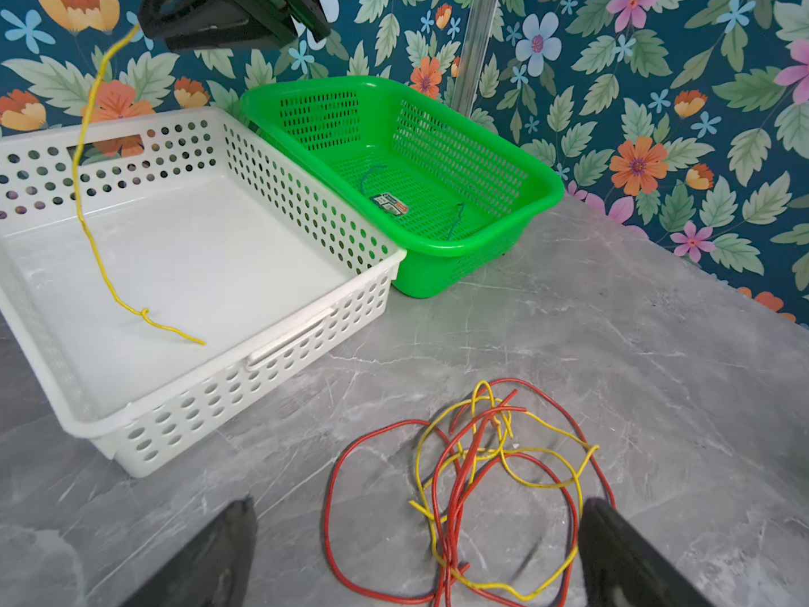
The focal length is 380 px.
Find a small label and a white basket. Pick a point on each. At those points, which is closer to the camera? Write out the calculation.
Small label: at (399, 206), depth ~ 54.5 cm
White basket: at (251, 261), depth ~ 41.7 cm
Depths: 41.7 < 54.5
Answer: white basket
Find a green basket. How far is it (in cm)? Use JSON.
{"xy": [444, 185], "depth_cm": 59.9}
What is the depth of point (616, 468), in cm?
32.9
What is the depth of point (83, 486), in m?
0.25
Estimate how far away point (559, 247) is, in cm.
56.0
